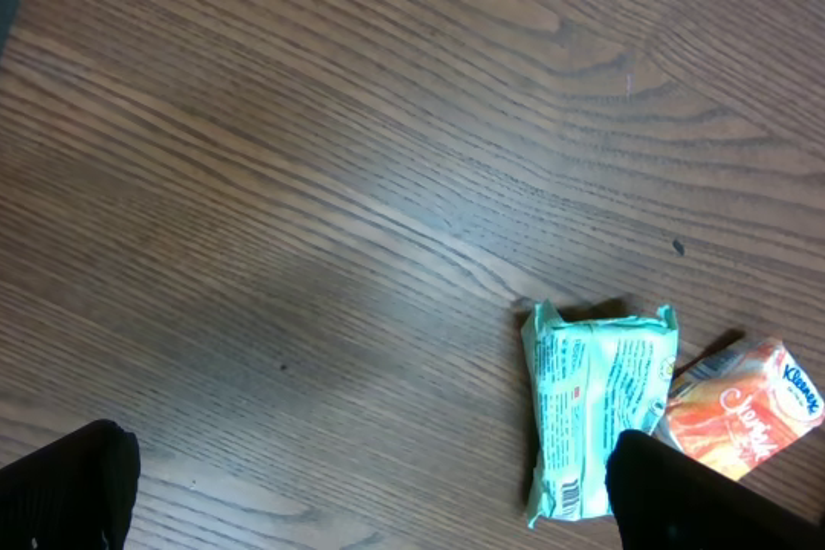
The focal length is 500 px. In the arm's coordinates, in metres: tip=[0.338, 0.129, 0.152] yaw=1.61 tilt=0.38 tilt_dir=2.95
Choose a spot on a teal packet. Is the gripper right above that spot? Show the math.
Teal packet: at (602, 361)
Where the gripper would land: (337, 315)
Error right in the image ~ 0.126 m
Error up in the image ~ -0.018 m
Image right, in the arm's axes = (cos(yaw), sin(yaw)) = (cos(1.61), sin(1.61)) = (-0.039, 0.999)
Image up, in the arm's axes = (-sin(yaw), cos(yaw)) = (-0.999, -0.039)
Move = error right * image right + error up * image up = 0.126 * (-0.039, 0.999) + (-0.018) * (-0.999, -0.039) = (0.013, 0.127) m
Target = tip + move = (0.338, 0.129) + (0.013, 0.127) = (0.351, 0.256) m
Length of the move = sqrt(0.013**2 + 0.127**2) = 0.128 m
Lined up (within 0.02 m)? 0.128 >= 0.02, so no
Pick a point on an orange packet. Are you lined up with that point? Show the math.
Orange packet: at (744, 405)
Where the gripper would land: (337, 315)
Error right in the image ~ 0.204 m
Error up in the image ~ -0.043 m
Image right, in the arm's axes = (cos(yaw), sin(yaw)) = (cos(1.61), sin(1.61)) = (-0.039, 0.999)
Image up, in the arm's axes = (-sin(yaw), cos(yaw)) = (-0.999, -0.039)
Move = error right * image right + error up * image up = 0.204 * (-0.039, 0.999) + (-0.043) * (-0.999, -0.039) = (0.035, 0.205) m
Target = tip + move = (0.338, 0.129) + (0.035, 0.205) = (0.373, 0.334) m
Length of the move = sqrt(0.035**2 + 0.205**2) = 0.208 m
Lined up (within 0.02 m)? 0.208 >= 0.02, so no
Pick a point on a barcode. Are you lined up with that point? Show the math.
Barcode: at (572, 488)
Where the gripper would land: (337, 315)
Error right in the image ~ 0.119 m
Error up in the image ~ -0.086 m
Image right, in the arm's axes = (cos(yaw), sin(yaw)) = (cos(1.61), sin(1.61)) = (-0.039, 0.999)
Image up, in the arm's axes = (-sin(yaw), cos(yaw)) = (-0.999, -0.039)
Move = error right * image right + error up * image up = 0.119 * (-0.039, 0.999) + (-0.086) * (-0.999, -0.039) = (0.081, 0.122) m
Target = tip + move = (0.338, 0.129) + (0.081, 0.122) = (0.419, 0.251) m
Length of the move = sqrt(0.081**2 + 0.122**2) = 0.146 m
Lined up (within 0.02 m)? 0.146 >= 0.02, so no
